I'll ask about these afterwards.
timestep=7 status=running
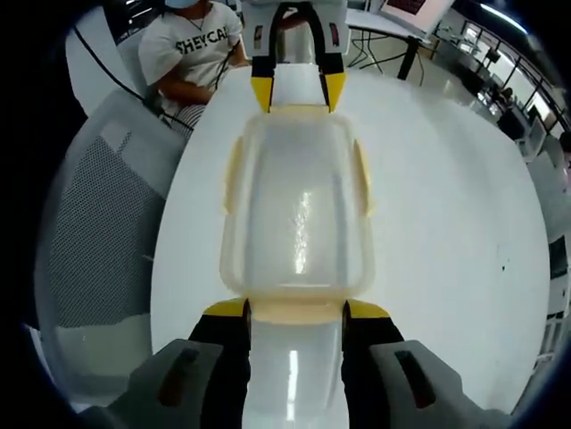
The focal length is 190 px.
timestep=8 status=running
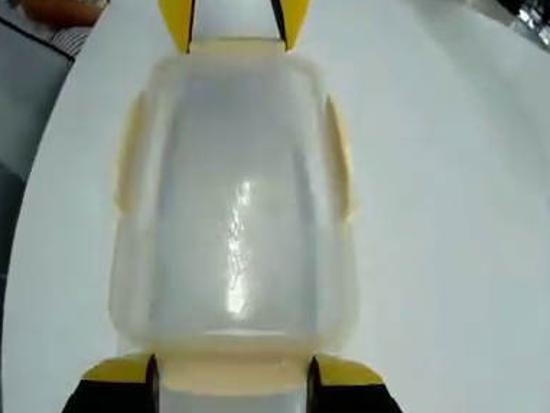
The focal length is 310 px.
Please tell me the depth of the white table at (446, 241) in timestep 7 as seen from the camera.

About 7.9 in

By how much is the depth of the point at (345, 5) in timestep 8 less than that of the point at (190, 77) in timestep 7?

4.4 in

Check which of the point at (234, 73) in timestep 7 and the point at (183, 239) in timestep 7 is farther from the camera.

The point at (234, 73) in timestep 7

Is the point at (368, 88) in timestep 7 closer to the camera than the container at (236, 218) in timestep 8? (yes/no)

No

